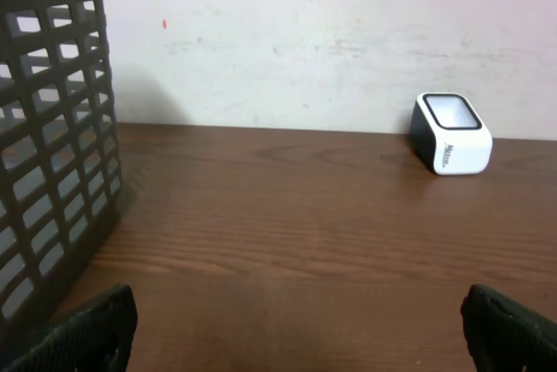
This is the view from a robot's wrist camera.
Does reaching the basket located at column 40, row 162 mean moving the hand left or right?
Left.
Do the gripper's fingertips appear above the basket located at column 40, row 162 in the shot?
No.
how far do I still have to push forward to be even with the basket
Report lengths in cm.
Approx. 14.0cm.
